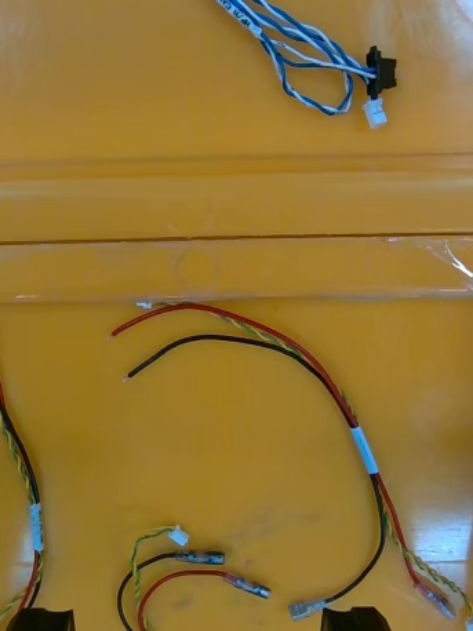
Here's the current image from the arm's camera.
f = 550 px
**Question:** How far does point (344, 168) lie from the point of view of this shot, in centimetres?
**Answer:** 20 cm.

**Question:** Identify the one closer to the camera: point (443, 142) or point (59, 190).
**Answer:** Point (59, 190).

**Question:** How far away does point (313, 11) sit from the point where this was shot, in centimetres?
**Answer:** 18 cm.

